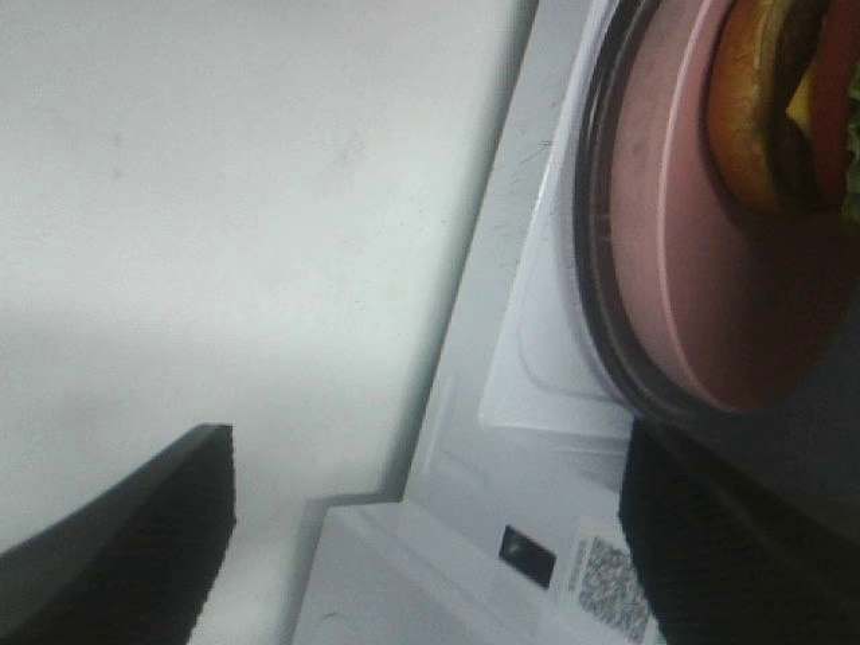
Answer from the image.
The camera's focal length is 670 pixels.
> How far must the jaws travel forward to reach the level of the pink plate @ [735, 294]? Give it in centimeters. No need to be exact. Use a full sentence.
Looking down the gripper's axis, the fingertips are behind the pink plate by 18cm.
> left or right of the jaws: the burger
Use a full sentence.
To center on the burger, the arm must translate right.
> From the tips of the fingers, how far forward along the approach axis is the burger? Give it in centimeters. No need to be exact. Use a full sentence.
Along the gripper's pointing direction, the burger lies ahead of the fingertips by 16cm.
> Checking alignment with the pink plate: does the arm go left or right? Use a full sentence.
To reach the pink plate, the hand has to go right.
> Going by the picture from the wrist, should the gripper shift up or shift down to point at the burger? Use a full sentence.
Pointing the TCP at the burger means moving it in the image up.
